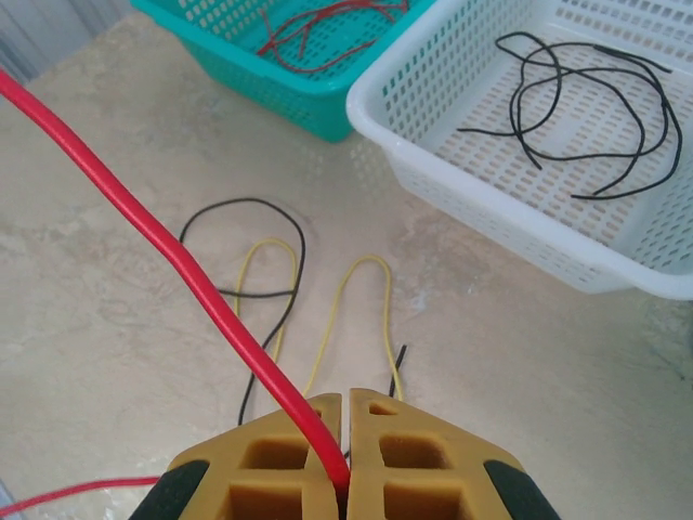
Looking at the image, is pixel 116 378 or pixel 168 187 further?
pixel 168 187

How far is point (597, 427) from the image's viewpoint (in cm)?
29.4

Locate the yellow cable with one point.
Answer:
(367, 258)

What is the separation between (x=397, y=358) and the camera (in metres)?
0.328

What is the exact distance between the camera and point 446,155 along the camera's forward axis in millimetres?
403

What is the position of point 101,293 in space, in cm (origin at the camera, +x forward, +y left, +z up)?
(37.7, 21.6, -3.2)

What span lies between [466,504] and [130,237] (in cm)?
41.0

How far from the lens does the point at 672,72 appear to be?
0.423 m

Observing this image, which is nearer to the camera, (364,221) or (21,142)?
(364,221)

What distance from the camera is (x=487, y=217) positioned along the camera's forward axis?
0.313 metres

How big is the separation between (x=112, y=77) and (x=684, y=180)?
59.9 cm

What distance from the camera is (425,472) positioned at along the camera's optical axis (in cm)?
6.1

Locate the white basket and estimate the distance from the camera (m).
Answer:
(466, 190), 0.268 m

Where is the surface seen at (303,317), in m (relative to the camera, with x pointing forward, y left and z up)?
(0.349, 0.033, -0.049)

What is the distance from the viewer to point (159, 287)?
374 millimetres

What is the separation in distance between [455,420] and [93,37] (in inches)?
26.93

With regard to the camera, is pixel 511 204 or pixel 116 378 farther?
pixel 116 378

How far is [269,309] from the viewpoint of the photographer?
35.5 centimetres

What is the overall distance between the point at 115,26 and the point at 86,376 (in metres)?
0.459
